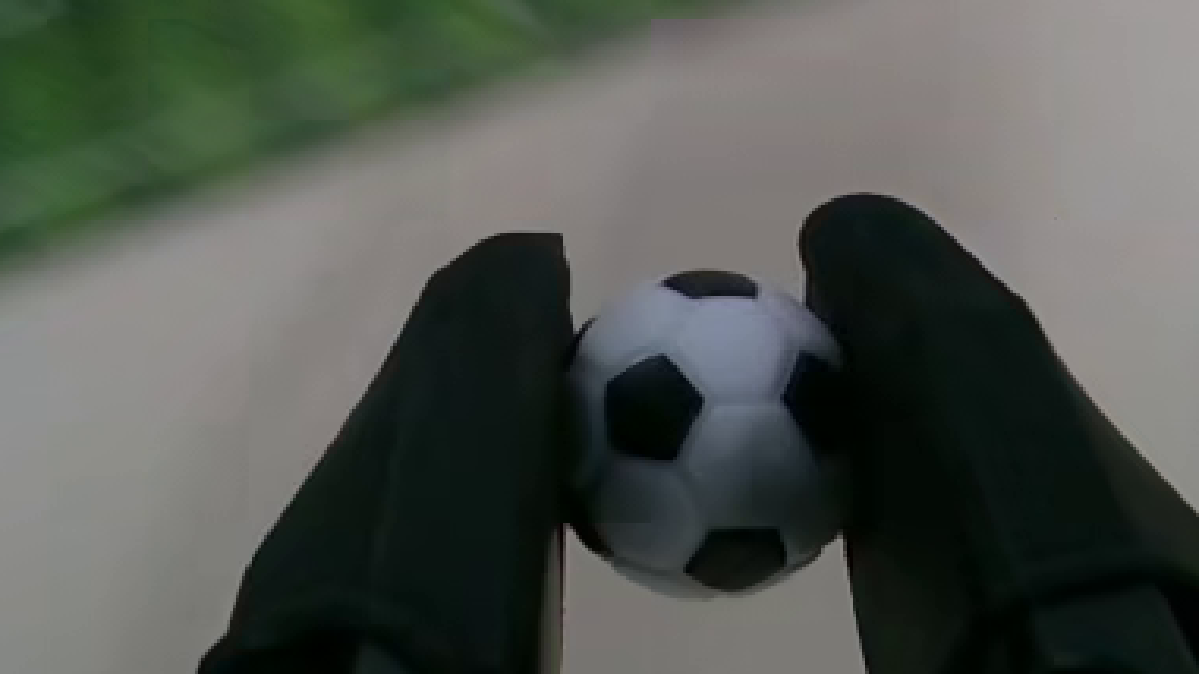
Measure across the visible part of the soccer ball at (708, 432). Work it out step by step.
True span ≈ 2.2 cm
Edge pixels: (708, 272), (708, 593)
Span in pixels = 593 - 272 = 321 px
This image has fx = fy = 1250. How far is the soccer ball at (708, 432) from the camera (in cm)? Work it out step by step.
Distance from the camera = focal length · true span / span in pixels = 1250 · 2.2 / 321 = 8.6 cm
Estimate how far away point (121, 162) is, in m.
0.22
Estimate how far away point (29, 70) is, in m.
0.24
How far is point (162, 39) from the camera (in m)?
0.24
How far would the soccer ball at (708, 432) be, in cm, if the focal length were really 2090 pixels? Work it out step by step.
Distance from the camera = focal length · true span / span in pixels = 2090 · 2.2 / 321 = 14.3 cm
